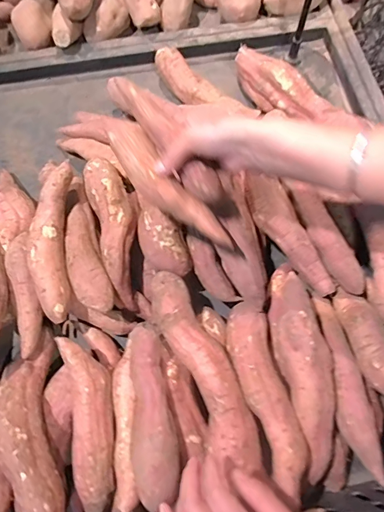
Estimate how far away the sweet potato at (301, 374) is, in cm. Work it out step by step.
Endpoints: (276, 269), (329, 464)
Actual size ≈ 25.1 cm
Apparent size = √((329 - 276)² + (464 - 269)²) = 202 px
Focal length ≈ 390 px
Distance = focal length × actual size / apparent size = 390 × 25.1 / 202 = 48.5 cm
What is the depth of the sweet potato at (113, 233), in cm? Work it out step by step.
Endpoints: (96, 156), (136, 311)
Actual size ≈ 22.2 cm
Apparent size = √((136 - 96)² + (311 - 156)²) = 160 px
Distance = focal length × actual size / apparent size = 390 × 22.2 / 160 = 54.1 cm
